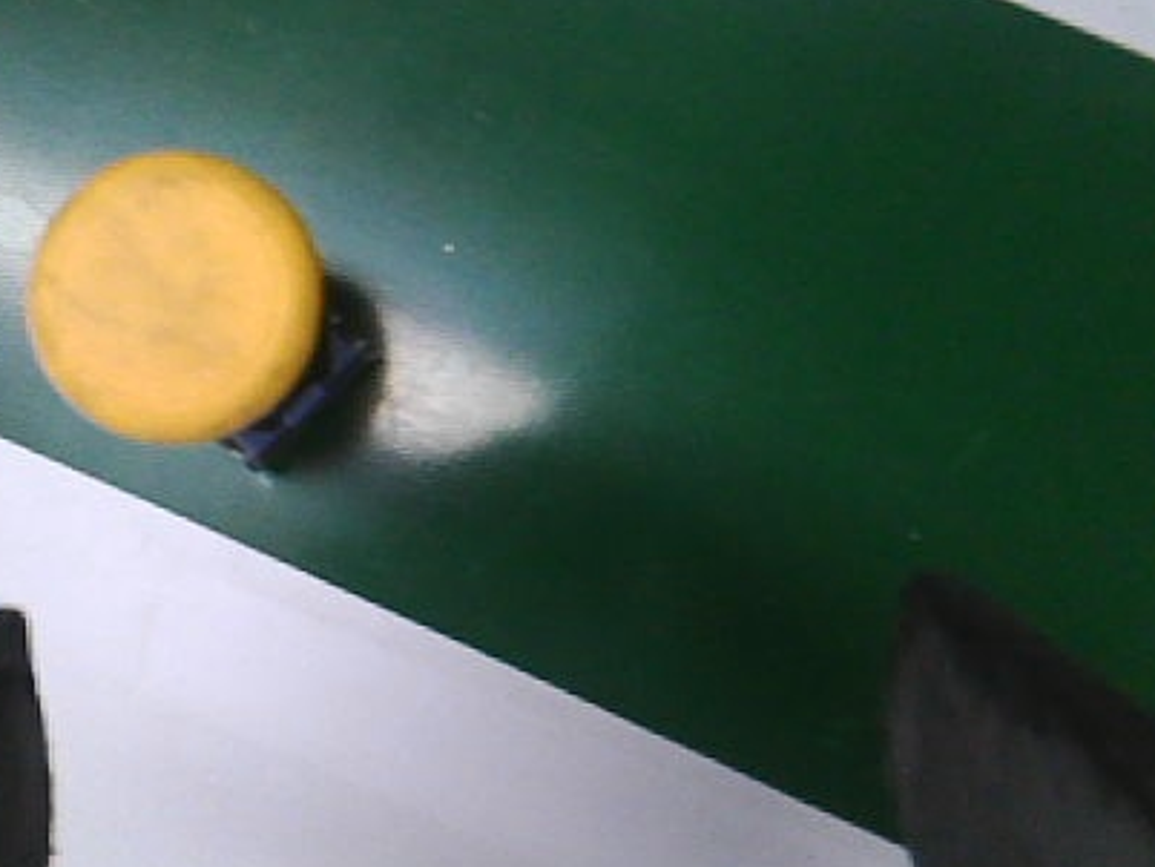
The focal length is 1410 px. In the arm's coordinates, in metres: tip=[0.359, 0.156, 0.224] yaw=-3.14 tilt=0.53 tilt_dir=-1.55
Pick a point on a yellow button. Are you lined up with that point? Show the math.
Yellow button: pixel (179, 271)
Going straight down, the gripper lands at: (494, 628)
Error right in the picture ≈ -0.037 m
Error up in the picture ≈ 0.047 m
Picture right, in the arm's axes = (cos(yaw), sin(yaw)) = (cos(-3.14), sin(-3.14)) = (-1.000, -0.002)
Picture up, in the arm's axes = (-sin(yaw), cos(yaw)) = (0.002, -1.000)
Move = error right × picture right + error up × picture up = -0.037 × (-1.000, -0.002) + 0.047 × (0.002, -1.000) = (0.037, -0.047) m
Goal = tip + move = (0.359, 0.156) + (0.037, -0.047) = (0.396, 0.109) m
Length of the move = √(0.037² + (-0.047)²) = 0.060 m
Lined up (within 0.02 m)? 0.060 ≥ 0.02, so no
